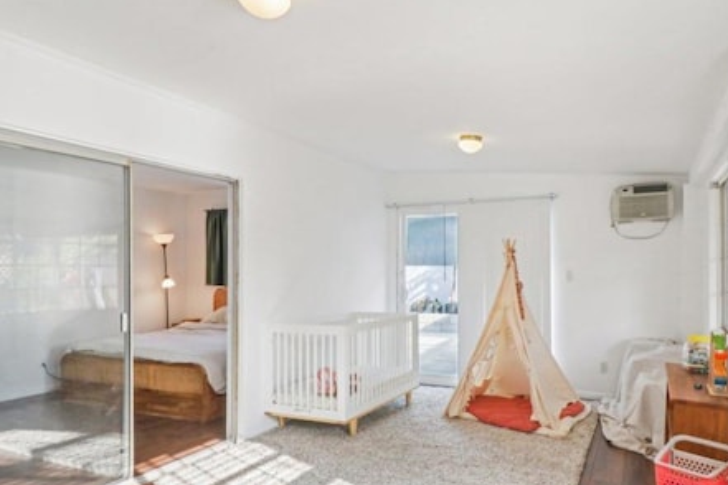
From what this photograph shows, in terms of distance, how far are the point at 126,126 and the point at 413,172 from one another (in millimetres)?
3400

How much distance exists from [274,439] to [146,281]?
369 centimetres

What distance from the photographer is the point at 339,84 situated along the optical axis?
315 cm

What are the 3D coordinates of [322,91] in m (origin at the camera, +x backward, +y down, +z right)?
(-3.31, -0.89, -0.23)

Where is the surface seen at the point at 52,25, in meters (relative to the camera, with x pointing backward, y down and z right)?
(-2.62, -0.95, -1.37)

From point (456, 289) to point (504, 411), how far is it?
5.63 feet

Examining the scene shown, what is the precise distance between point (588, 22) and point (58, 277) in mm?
2908

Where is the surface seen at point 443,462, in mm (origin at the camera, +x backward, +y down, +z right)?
(-3442, 1470, 531)

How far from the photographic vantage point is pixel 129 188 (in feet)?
11.2

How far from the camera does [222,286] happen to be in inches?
279

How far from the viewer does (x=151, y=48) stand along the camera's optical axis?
2.82 metres

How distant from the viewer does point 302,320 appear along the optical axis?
477 cm

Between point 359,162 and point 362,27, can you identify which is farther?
point 359,162

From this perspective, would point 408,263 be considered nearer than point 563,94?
No

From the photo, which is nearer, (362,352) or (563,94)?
(563,94)

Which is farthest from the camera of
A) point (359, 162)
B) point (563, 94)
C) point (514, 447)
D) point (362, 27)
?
point (359, 162)

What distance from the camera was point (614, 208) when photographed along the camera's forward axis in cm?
508

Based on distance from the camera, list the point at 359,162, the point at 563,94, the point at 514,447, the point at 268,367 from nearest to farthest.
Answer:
the point at 563,94 < the point at 514,447 < the point at 268,367 < the point at 359,162

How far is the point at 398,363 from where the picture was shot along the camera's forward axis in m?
5.01

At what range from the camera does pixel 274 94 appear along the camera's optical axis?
345 centimetres

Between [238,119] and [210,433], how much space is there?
8.01 feet

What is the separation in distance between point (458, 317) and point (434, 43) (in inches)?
152

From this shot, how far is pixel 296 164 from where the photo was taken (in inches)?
188
